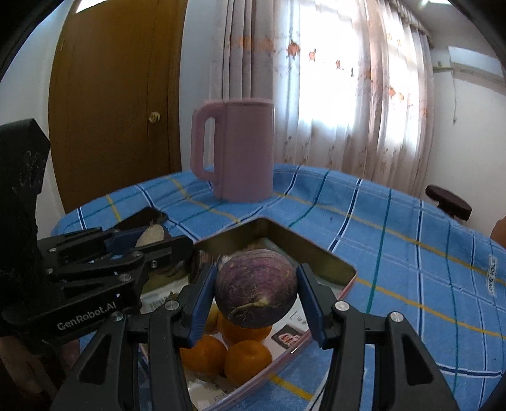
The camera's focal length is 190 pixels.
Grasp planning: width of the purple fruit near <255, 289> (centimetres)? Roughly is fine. Roughly 4 cm.
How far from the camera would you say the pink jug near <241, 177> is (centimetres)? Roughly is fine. I'd estimate 39 cm.
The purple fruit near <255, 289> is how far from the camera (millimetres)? I'd estimate 90 mm.
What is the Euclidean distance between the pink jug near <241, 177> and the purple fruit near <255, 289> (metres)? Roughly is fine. 0.32 m or so.
